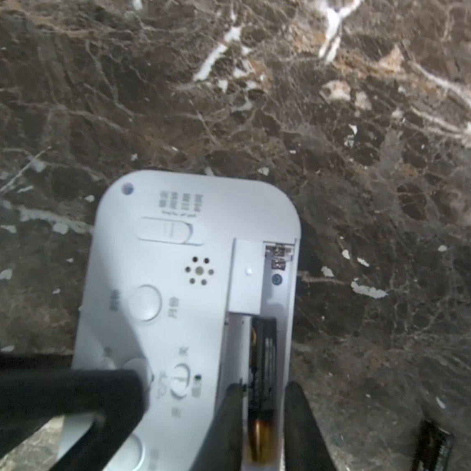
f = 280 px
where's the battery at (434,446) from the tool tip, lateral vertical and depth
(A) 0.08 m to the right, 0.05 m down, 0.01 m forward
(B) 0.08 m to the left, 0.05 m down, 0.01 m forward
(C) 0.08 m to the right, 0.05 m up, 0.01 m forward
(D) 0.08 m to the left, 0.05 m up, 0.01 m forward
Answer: A
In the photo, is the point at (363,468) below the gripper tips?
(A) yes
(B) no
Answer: A
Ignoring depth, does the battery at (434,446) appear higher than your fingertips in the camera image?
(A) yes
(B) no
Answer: B
